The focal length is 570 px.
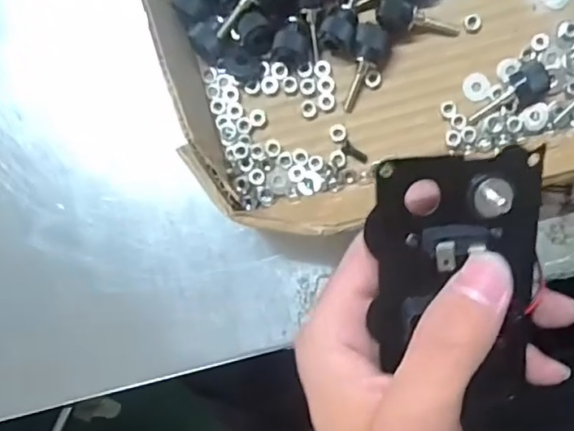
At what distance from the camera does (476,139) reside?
248mm

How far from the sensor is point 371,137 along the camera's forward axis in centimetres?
25.5

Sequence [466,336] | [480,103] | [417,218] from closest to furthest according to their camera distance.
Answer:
[466,336] < [417,218] < [480,103]

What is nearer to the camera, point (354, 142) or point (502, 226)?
point (502, 226)

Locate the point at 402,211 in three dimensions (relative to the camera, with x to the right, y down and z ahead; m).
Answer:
(0.037, -0.001, 0.177)

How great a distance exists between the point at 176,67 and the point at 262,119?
0.132ft

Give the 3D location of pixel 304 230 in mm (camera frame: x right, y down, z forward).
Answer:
(9, 7, 232)

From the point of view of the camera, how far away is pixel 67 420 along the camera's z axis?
1037 millimetres

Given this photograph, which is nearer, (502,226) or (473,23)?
(502,226)

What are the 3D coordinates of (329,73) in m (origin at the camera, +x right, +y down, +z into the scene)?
(0.021, -0.061, 0.258)

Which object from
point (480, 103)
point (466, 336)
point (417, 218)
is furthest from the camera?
point (480, 103)

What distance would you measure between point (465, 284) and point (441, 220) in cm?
2.3

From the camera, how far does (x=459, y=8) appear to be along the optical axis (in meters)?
0.252

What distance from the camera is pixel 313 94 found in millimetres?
259

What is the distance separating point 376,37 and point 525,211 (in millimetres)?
104

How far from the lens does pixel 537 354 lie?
0.190 metres

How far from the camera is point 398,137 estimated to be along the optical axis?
25.4cm

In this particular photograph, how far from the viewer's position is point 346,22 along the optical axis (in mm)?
246

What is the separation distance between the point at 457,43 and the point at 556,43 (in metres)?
0.043

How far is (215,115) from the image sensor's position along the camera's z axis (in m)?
0.264

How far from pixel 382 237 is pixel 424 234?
0.014m

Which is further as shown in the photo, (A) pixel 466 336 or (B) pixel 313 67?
(B) pixel 313 67

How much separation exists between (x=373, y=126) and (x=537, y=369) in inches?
4.93
